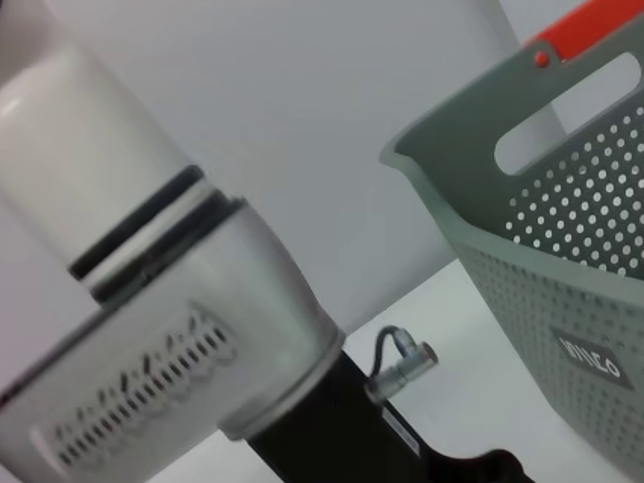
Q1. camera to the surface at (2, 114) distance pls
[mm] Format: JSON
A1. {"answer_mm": 317}

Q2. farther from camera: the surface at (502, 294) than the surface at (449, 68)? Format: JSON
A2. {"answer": false}

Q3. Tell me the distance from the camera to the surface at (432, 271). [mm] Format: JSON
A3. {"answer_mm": 841}

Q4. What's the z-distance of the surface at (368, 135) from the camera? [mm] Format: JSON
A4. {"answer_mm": 799}

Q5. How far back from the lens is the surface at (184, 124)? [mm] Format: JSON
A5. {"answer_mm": 763}

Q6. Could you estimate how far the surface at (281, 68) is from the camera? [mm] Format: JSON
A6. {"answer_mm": 769}

